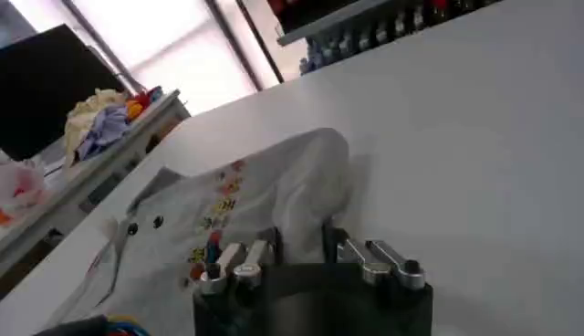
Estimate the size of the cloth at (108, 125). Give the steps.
True span: about 21.1 cm
Edge pixels: (76, 149), (126, 113)
Span in pixels = sqrt((126 - 76)^2 + (149 - 113)^2) = 62 px
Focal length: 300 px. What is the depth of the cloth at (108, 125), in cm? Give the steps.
Depth = focal length * true span / span in pixels = 300 * 21.1 / 62 = 102.1 cm
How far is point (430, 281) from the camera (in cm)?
16.6
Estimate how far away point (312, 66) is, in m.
1.387
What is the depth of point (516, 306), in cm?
13.9
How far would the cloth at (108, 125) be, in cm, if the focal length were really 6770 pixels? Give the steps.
Depth = focal length * true span / span in pixels = 6770 * 21.1 / 62 = 2304.0 cm
